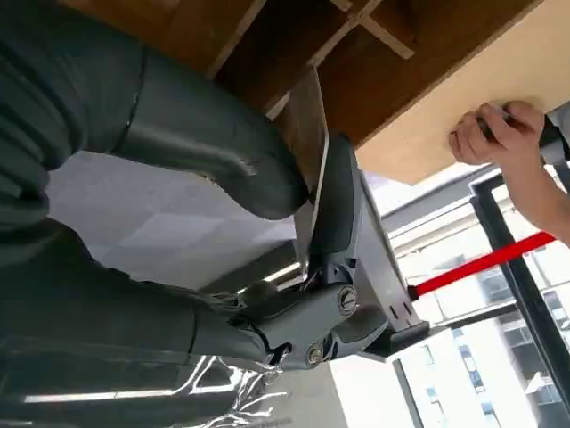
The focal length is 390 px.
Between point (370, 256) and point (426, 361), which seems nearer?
point (370, 256)

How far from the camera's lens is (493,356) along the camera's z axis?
3.289 m

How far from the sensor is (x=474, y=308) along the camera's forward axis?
343.9 cm

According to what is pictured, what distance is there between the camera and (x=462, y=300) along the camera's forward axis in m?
3.522

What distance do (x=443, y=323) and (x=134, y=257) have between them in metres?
2.825

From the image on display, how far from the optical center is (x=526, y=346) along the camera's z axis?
311.6 cm

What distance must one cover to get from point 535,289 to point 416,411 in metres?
1.670

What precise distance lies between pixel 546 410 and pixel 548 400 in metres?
0.084

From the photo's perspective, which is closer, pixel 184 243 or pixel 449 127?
pixel 449 127

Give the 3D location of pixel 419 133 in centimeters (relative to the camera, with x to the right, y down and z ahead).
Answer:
(17.7, -10.5, 49.0)

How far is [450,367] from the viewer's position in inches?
139.20

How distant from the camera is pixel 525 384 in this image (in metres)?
3.108

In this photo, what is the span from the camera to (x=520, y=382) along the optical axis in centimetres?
313.2

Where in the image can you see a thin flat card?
[306,142]

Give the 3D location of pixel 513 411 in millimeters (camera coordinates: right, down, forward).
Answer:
(1985, 1717, 3149)

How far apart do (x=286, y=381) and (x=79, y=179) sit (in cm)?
239.0

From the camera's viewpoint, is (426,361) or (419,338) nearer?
(419,338)

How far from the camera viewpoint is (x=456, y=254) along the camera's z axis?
165.88 inches
